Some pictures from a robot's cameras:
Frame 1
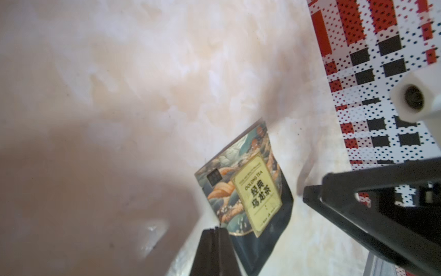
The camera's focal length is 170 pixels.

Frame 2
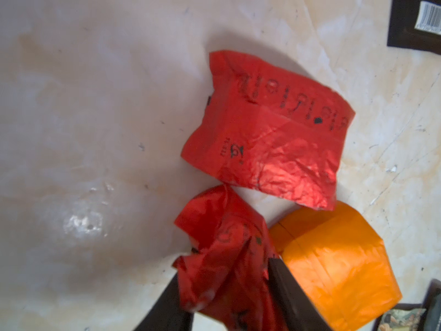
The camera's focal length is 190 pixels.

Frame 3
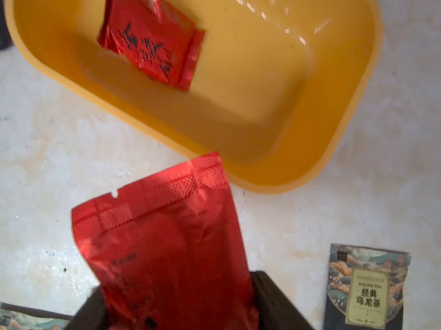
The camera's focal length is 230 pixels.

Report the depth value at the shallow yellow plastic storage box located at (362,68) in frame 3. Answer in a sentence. The distance between the lens and the shallow yellow plastic storage box located at (362,68) in frame 3 is 7 inches.
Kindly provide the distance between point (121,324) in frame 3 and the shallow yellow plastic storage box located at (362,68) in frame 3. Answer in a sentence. In the real scene, point (121,324) in frame 3 and the shallow yellow plastic storage box located at (362,68) in frame 3 are separated by 8 inches, point to point.
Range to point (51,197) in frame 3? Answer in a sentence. Relative to the camera, point (51,197) in frame 3 sits at a depth of 8 inches.
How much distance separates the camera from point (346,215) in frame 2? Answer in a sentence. Point (346,215) in frame 2 sits 4 inches from the camera.
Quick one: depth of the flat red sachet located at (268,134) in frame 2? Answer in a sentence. Along the camera's viewing axis, the flat red sachet located at (268,134) in frame 2 is 3 inches out.
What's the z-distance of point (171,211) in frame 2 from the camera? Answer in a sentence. Point (171,211) in frame 2 lies at roughly 4 inches from the camera.
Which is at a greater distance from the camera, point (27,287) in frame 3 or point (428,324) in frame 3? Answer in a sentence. Comparing point (428,324) in frame 3 and point (27,287) in frame 3, the more distant object is point (428,324) in frame 3.
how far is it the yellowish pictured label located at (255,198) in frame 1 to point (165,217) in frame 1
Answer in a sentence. A string stretched from the yellowish pictured label located at (255,198) in frame 1 to point (165,217) in frame 1 would measure 3 inches.
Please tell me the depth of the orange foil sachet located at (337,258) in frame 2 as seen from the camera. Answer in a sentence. The orange foil sachet located at (337,258) in frame 2 sits 4 inches from the camera.
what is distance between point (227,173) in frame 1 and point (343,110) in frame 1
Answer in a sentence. distance from point (227,173) in frame 1 to point (343,110) in frame 1 is roughly 12 inches
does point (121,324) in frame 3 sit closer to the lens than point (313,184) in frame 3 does yes
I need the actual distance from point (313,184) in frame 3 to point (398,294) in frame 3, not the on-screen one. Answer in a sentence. The direct distance between point (313,184) in frame 3 and point (398,294) in frame 3 works out to 5 inches.
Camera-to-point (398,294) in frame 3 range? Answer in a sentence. Point (398,294) in frame 3 is at a depth of 10 inches.
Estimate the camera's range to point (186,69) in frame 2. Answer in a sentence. From the lens, point (186,69) in frame 2 is about 4 inches away.
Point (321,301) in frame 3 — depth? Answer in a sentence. The estimated depth of point (321,301) in frame 3 from the camera is 10 inches.
